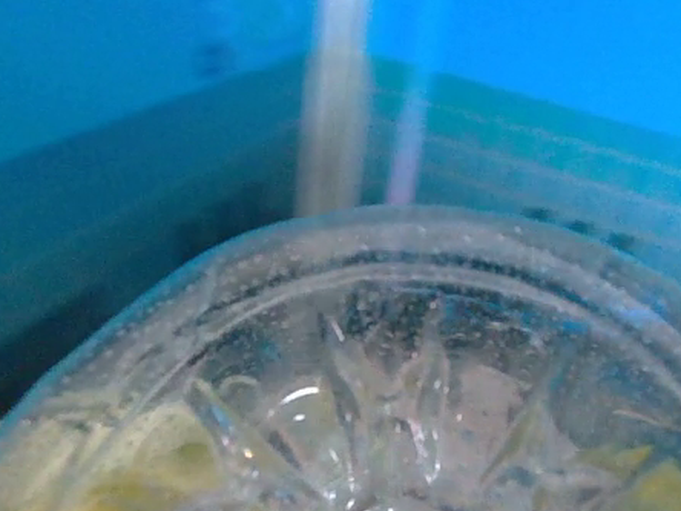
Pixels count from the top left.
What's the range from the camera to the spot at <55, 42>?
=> 33.6 cm
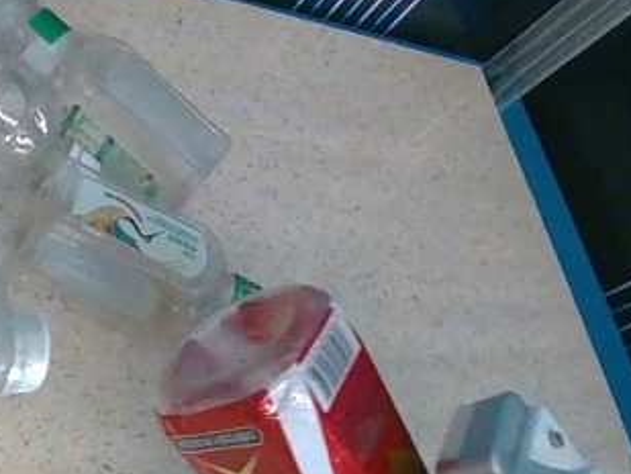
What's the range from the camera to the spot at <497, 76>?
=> 86.9 cm
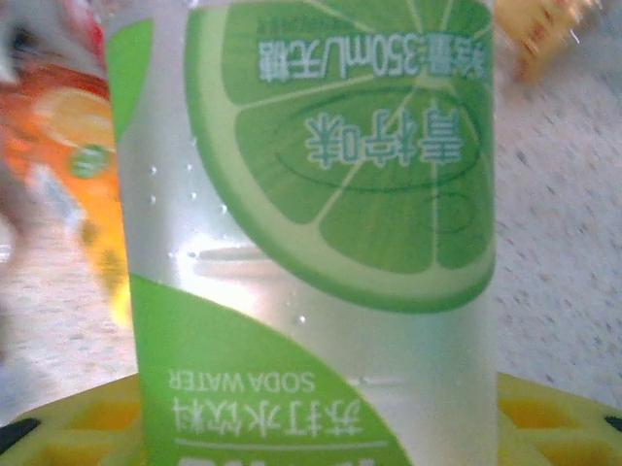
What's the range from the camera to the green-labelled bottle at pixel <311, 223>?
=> 5.2 cm
